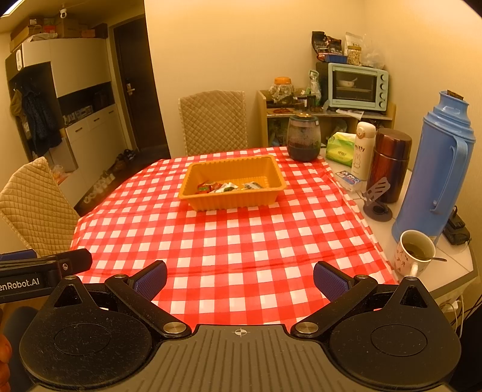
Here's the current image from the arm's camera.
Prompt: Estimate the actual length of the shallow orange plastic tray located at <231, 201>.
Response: I'd guess 277 millimeters.

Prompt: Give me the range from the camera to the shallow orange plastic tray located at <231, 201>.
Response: It's about 585 millimeters away.

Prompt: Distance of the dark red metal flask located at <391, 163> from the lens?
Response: Its depth is about 499 millimeters.

